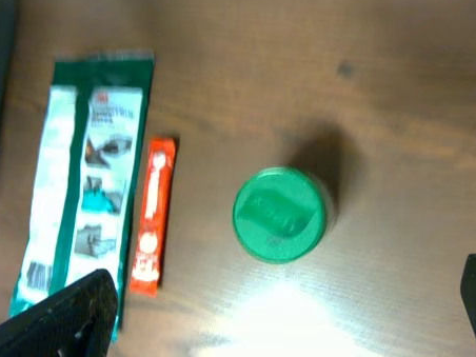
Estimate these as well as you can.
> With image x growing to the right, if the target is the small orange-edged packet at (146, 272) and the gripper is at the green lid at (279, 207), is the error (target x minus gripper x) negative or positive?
Negative.
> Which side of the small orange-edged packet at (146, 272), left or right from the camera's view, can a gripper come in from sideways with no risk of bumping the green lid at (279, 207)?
Left.
